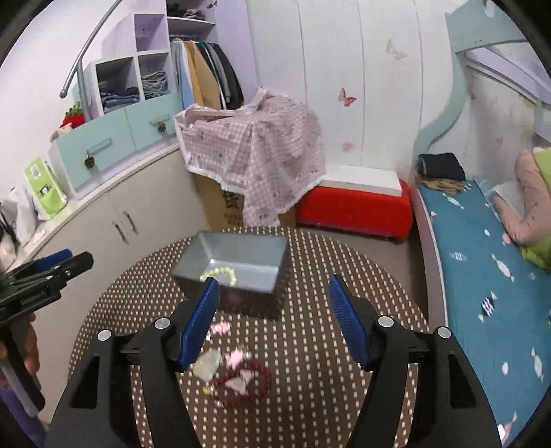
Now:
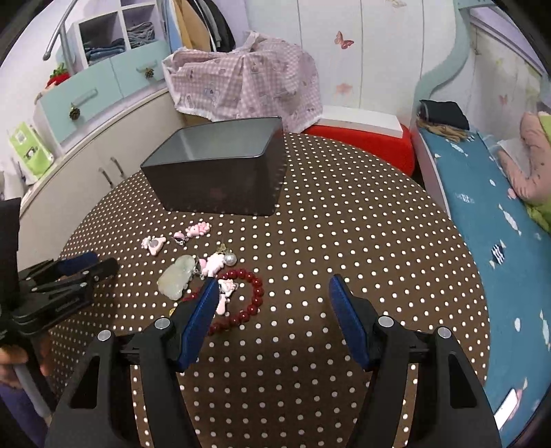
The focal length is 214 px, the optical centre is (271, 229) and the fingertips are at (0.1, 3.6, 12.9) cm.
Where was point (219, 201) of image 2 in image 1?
[237, 303]
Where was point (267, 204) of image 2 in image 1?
[274, 309]
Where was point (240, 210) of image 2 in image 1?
[253, 313]
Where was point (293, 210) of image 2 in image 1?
[295, 315]
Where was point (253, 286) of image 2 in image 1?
[264, 376]
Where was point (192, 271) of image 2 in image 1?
[219, 363]
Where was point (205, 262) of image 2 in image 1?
[229, 357]
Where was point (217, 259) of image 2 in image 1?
[238, 355]
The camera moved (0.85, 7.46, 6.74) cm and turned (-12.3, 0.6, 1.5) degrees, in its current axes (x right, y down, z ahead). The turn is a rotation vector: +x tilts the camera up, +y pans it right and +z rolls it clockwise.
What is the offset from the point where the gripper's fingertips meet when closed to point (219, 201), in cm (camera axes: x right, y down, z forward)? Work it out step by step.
Same point in image 1: (237, 303)
Lens distortion: too large to triangulate
Estimated depth ≈ 21.1 cm
Right of the camera ≈ -5.2 cm
Down from the camera ≈ -2.9 cm
Offset = (right, down, depth) - fingertips = (-5.2, -2.9, 21.1) - (0.1, 3.6, 12.9) = (-5.3, -6.5, 8.2) cm
Is that point where the fingertips would close? no
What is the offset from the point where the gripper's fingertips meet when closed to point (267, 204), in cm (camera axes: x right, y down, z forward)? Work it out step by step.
Same point in image 1: (274, 309)
Lens distortion: too large to triangulate
Estimated depth ≈ 20.4 cm
Right of the camera = (x - centre x) × depth / focal length = (267 - 271) × 20.4 / 214 = -0.4 cm
Down from the camera = (y - centre y) × depth / focal length = (204 - 229) × 20.4 / 214 = -2.4 cm
Offset = (right, down, depth) - fingertips = (-0.4, -2.4, 20.4) - (0.1, 3.6, 12.9) = (-0.5, -6.0, 7.5) cm
Is that point where the fingertips would close? no
